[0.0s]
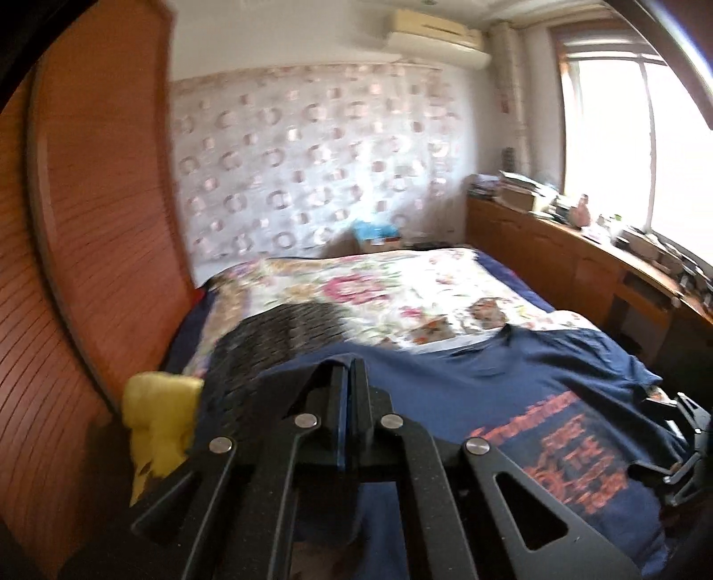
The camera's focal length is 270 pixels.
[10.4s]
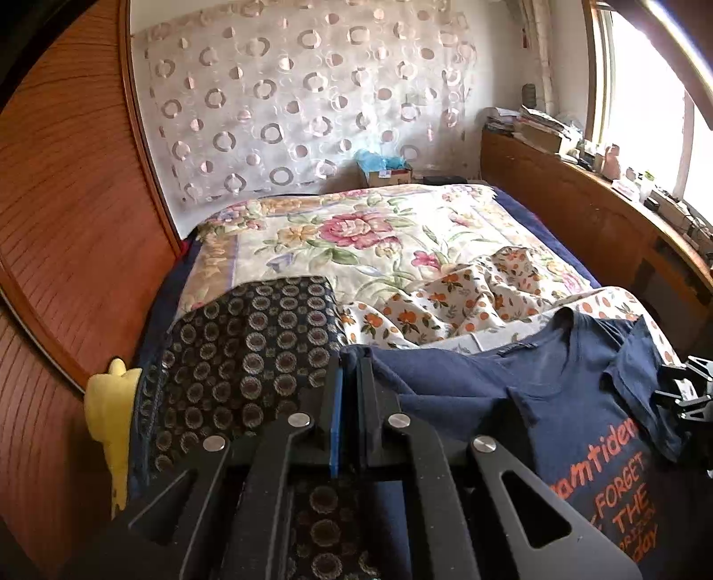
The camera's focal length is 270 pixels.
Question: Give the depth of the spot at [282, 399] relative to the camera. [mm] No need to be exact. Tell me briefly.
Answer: 161 mm from the camera.

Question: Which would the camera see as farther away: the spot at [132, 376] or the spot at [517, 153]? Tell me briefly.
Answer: The spot at [517, 153] is farther.

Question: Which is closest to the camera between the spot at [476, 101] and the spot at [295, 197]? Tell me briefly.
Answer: the spot at [295, 197]

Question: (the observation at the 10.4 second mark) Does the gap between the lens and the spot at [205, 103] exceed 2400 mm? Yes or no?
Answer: no

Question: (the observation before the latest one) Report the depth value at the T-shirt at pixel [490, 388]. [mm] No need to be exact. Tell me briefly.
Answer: Approximately 314 mm.

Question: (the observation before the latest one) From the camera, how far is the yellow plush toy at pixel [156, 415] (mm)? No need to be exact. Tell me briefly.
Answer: Approximately 319 mm.

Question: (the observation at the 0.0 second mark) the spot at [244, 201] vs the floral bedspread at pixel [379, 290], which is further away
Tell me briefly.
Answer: the spot at [244, 201]

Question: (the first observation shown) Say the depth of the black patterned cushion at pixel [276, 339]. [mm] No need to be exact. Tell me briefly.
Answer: Roughly 312 mm from the viewpoint.

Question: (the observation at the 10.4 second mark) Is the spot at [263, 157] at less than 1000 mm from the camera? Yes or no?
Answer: no

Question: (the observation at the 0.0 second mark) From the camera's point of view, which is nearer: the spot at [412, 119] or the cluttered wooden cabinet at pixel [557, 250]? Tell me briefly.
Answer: The cluttered wooden cabinet at pixel [557, 250] is nearer.

